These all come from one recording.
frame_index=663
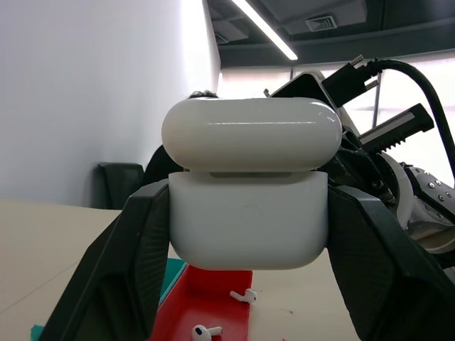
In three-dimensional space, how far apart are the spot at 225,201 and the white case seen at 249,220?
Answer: roughly 9 millimeters
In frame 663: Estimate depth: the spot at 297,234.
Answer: roughly 85 millimeters
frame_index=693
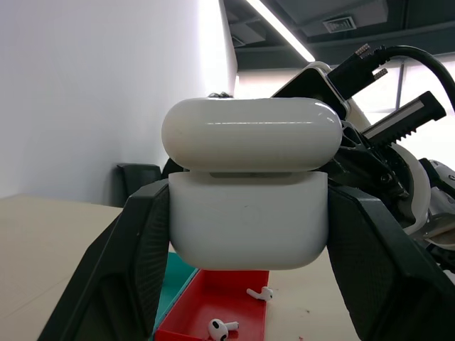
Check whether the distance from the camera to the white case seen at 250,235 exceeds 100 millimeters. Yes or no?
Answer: no
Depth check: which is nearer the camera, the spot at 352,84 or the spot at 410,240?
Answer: the spot at 410,240
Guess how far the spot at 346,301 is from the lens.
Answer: roughly 75 millimeters
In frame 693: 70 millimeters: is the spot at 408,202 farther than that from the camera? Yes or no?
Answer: yes
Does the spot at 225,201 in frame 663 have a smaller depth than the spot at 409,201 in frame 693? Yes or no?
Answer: yes
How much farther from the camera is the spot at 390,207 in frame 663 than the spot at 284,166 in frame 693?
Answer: 76 millimeters
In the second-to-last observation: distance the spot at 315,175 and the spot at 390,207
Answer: roughly 96 millimeters
